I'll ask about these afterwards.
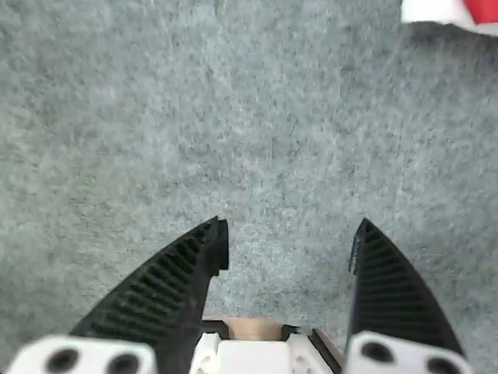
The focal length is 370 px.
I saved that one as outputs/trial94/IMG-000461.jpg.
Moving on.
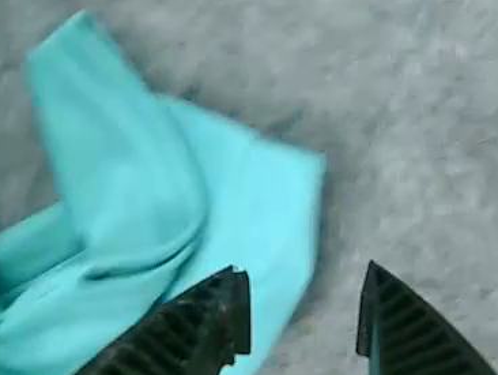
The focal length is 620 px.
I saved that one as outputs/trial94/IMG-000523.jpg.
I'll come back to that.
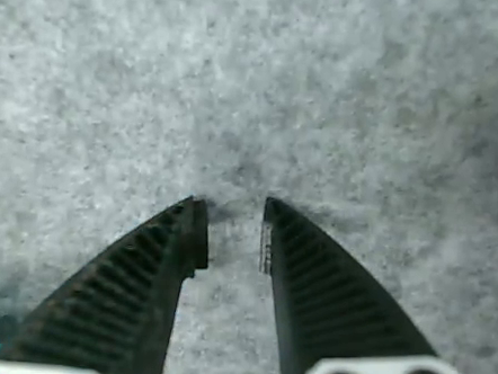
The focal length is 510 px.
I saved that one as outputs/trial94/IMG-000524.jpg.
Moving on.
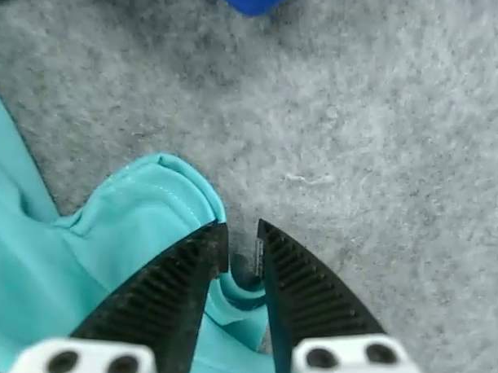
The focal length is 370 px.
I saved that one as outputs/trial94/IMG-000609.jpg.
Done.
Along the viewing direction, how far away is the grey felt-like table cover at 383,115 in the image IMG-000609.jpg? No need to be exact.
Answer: Approximately 0.14 m.
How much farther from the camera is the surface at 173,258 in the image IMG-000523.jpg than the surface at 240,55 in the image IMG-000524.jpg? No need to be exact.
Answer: 0.09 m.
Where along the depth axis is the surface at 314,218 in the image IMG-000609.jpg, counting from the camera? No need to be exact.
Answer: Approximately 0.15 m.
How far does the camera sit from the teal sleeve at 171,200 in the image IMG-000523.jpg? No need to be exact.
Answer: Approximately 0.19 m.
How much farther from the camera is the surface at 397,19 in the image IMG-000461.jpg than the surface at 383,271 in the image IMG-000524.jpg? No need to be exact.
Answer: 0.03 m.
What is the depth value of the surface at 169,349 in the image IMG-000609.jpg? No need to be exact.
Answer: Approximately 0.08 m.
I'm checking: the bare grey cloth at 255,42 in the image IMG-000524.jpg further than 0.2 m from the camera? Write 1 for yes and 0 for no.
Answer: 0
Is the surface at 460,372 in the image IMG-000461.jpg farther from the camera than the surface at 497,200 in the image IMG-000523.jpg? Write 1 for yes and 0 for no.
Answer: 0
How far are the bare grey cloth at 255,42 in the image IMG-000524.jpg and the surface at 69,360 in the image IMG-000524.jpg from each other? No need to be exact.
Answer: Approximately 0.07 m.
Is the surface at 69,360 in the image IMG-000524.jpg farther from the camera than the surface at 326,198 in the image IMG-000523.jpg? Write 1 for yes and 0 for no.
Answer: 0
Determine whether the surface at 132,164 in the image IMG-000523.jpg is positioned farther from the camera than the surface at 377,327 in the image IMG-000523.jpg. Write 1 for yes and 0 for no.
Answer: 1
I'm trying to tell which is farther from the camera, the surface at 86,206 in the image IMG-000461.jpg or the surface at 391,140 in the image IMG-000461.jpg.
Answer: The surface at 86,206 in the image IMG-000461.jpg.
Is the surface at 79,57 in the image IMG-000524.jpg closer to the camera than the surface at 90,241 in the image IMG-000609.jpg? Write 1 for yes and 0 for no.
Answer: 1
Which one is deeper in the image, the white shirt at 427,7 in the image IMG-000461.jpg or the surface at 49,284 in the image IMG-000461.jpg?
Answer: The surface at 49,284 in the image IMG-000461.jpg.
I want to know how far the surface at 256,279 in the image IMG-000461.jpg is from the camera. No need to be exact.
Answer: Approximately 0.22 m.
